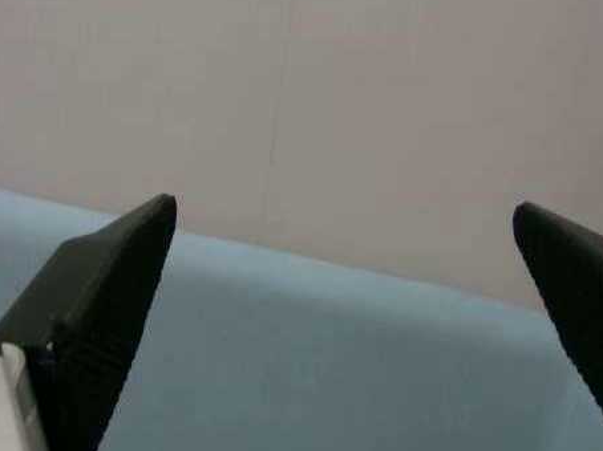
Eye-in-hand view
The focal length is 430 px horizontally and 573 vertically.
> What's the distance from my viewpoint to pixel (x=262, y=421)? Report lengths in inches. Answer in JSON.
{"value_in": 28.5}
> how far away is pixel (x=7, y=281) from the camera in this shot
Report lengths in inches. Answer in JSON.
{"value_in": 26.9}
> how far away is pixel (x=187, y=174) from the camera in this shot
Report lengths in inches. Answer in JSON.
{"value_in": 30.4}
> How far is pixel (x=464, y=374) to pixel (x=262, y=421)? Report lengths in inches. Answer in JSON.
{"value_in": 13.8}
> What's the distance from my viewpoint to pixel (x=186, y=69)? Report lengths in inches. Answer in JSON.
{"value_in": 29.4}
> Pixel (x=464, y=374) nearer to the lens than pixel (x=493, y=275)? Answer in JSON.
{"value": true}
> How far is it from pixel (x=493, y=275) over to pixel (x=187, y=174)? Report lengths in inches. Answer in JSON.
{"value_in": 24.0}
